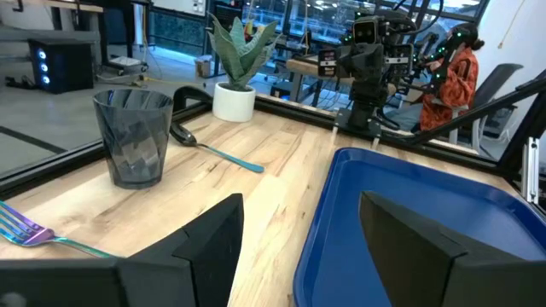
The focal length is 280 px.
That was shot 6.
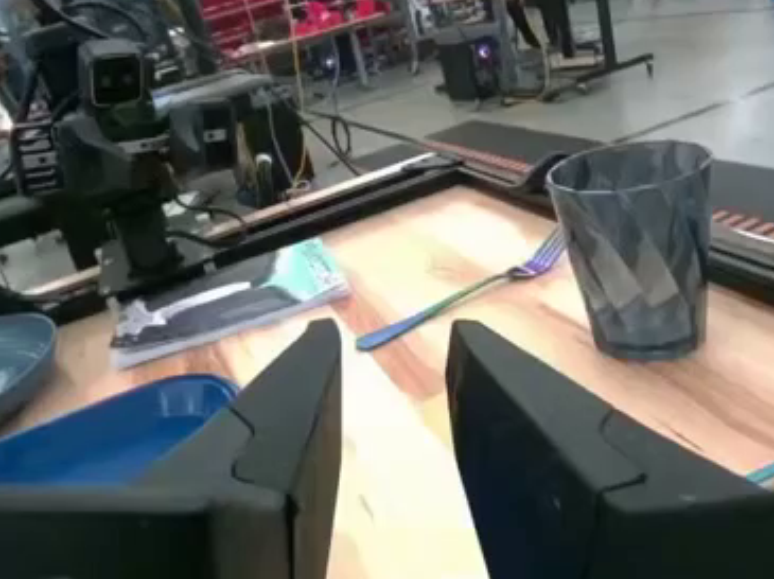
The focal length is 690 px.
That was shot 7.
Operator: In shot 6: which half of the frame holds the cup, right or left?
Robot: left
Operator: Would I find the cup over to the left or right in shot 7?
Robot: right
